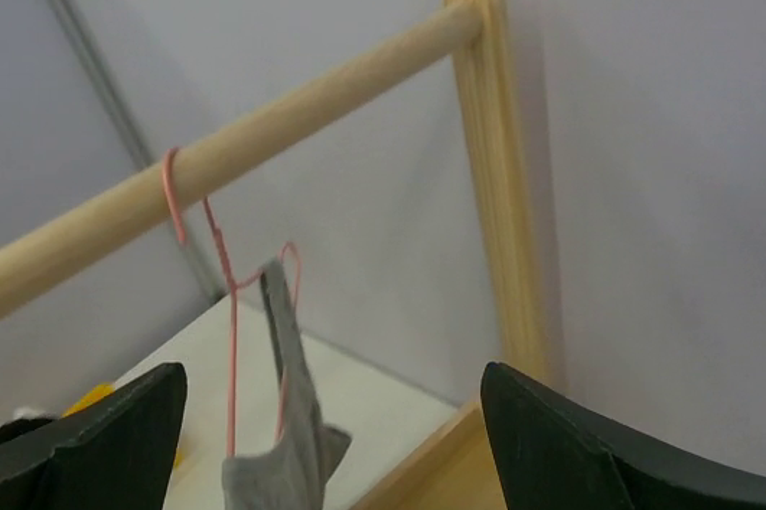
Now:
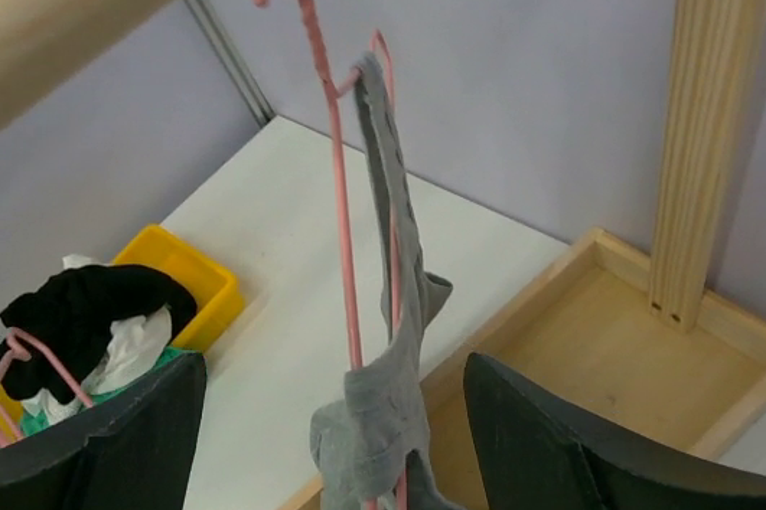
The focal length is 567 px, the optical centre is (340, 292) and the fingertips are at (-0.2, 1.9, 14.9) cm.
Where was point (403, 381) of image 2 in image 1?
[276, 483]
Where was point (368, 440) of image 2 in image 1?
[233, 505]
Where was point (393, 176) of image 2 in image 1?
[287, 343]
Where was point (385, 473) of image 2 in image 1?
out of view
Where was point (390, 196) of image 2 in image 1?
[282, 357]
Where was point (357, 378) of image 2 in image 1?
[229, 462]
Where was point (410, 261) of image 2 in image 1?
[301, 407]
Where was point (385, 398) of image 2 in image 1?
[251, 480]
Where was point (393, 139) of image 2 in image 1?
[291, 317]
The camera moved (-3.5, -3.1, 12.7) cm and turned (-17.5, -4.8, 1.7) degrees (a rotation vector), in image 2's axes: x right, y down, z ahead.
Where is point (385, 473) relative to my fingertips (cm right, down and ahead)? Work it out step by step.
Match in image 1: out of view, so can't triangulate
Depth by eye: about 20.1 cm
Right of the camera = (x - centre x) * depth / focal length = (385 - 340) * 20.1 / 567 = 1.6 cm
Down from the camera = (y - centre y) * depth / focal length = (473 - 292) * 20.1 / 567 = 6.4 cm
Offset = (right, down, depth) - fingertips = (1.6, 6.4, 20.1) - (-0.2, 1.9, 14.9) = (1.8, 4.5, 5.2) cm
Between the fingers? no
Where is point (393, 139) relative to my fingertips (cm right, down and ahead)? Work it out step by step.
Match in image 1: (291, 317)
Lens distortion: small
Without the rotation = (291, 317) rotated by (17.5, 4.8, -1.7) degrees = (336, 141)
Disparity in x = 336 - 393 = -57 px
Pixels from centre = 336 - 340 = -4 px
Depth = (focal length * move right - pixels from centre * move ahead) / disparity = (567 * (-3.5) - (-4) * 12.7) / (-57) = (-1984.5 - (-50.8)) / (-57) = -1933.7 / (-57) = 33.9 cm
Right of the camera = (x - centre x) * depth / focal length = (393 - 340) * 33.9 / 567 = 3.2 cm
Down from the camera = (y - centre y) * depth / focal length = (139 - 292) * 33.9 / 567 = -9.1 cm
Offset = (right, down, depth) - fingertips = (3.2, -9.1, 33.9) - (-0.2, 1.9, 14.9) = (3.4, -11.0, 19.0) cm
Between the fingers? no
